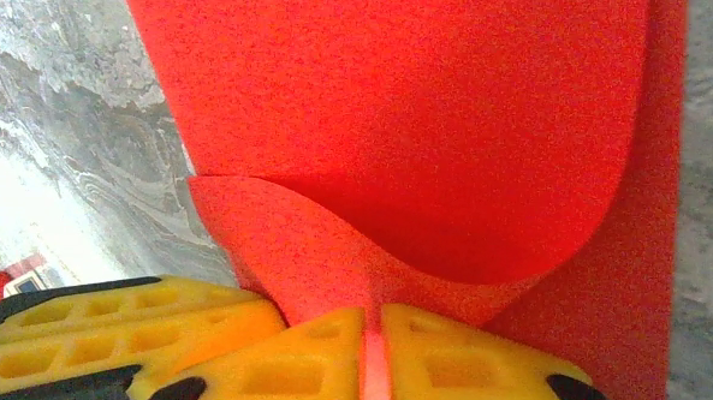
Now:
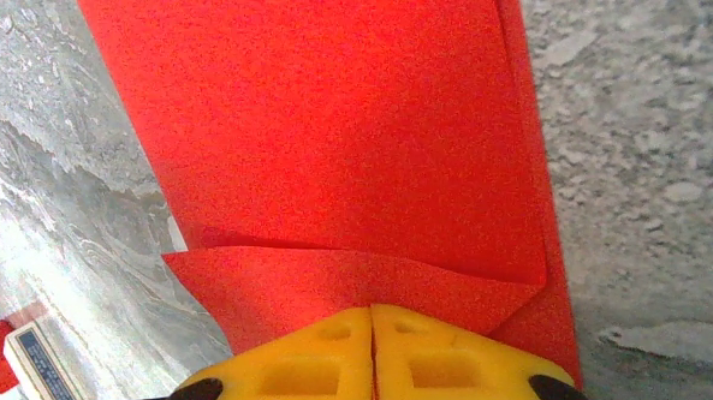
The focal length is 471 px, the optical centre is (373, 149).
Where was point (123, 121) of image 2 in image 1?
[122, 12]
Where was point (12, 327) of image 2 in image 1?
[11, 277]
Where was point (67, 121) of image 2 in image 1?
[54, 26]
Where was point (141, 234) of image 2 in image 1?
[147, 158]
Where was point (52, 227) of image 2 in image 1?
[45, 163]
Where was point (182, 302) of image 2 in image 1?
[198, 234]
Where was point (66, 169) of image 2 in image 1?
[56, 89]
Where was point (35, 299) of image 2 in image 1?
[34, 252]
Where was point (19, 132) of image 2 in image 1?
[0, 51]
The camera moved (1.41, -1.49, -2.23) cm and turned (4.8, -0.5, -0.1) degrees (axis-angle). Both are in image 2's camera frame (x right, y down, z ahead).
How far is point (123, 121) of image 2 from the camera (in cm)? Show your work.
In image 1: (122, 12)
Lens distortion: small
Without the rotation = (122, 12) rotated by (-4.8, 0.5, 0.1) degrees = (132, 54)
Shift in y = 54 - 121 = -67 px
Pixels from centre = 54 - 149 = -95 px
Depth = (focal length * move down - pixels from centre * move ahead) / shift = (471 * (-1.49) - (-95) * (-2.23)) / (-67) = (-701.79 - 211.85) / (-67) = -913.64 / (-67) = 13.6 cm
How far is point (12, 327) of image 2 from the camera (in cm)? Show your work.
In image 1: (11, 277)
Lens distortion: small
Without the rotation = (11, 277) rotated by (-4.8, 0.5, 0.1) degrees = (8, 319)
Shift in y = 319 - 327 = -8 px, too small to triangulate
Estimated depth ≈ 41.3 cm
